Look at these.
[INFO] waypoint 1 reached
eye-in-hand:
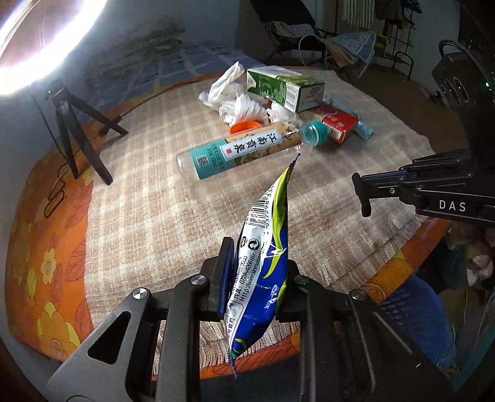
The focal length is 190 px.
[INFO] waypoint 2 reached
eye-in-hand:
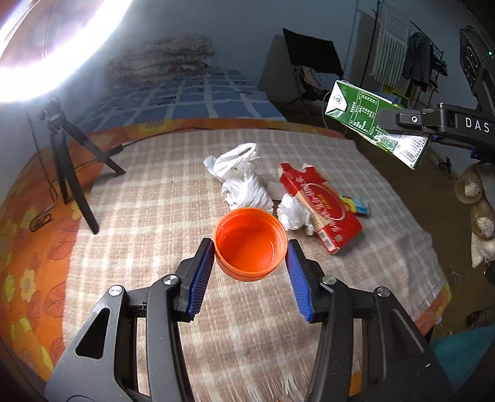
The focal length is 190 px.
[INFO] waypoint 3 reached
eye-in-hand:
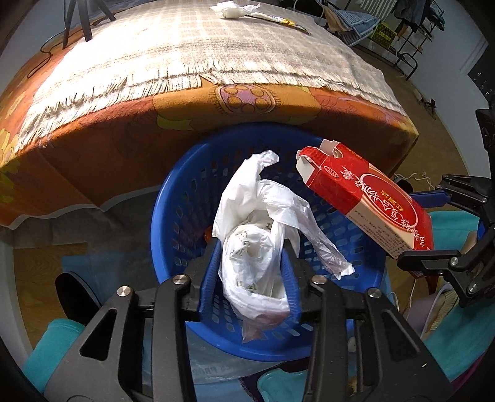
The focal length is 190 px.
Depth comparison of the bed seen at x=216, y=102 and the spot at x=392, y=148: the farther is the spot at x=392, y=148.
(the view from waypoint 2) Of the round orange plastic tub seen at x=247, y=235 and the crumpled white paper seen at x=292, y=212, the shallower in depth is the round orange plastic tub.
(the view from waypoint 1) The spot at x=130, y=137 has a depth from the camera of 0.30 meters.
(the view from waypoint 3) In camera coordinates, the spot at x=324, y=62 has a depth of 0.22 meters.
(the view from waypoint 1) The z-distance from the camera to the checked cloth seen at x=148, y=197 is 0.22 meters.
